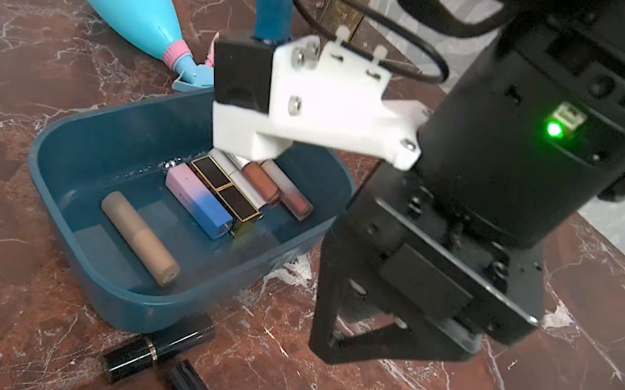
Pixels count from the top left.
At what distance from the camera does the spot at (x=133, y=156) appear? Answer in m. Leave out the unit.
0.369
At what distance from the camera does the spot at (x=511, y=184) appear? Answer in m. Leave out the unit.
0.151
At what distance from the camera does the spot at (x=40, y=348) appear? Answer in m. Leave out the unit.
0.254
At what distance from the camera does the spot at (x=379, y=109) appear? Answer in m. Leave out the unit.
0.183
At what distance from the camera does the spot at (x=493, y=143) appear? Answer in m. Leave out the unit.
0.150
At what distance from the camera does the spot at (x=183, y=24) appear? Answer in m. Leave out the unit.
0.581
